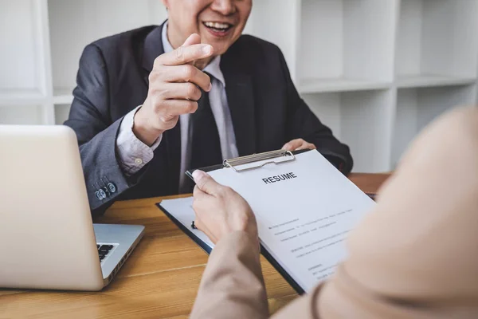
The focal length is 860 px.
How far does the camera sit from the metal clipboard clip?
1.35 meters

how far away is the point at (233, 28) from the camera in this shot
1.91 meters

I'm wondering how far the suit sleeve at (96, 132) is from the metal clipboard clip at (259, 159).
0.54 meters

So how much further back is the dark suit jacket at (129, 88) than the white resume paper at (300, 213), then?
0.61 meters

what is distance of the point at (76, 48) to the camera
2.43 meters

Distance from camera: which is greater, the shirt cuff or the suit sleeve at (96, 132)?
the suit sleeve

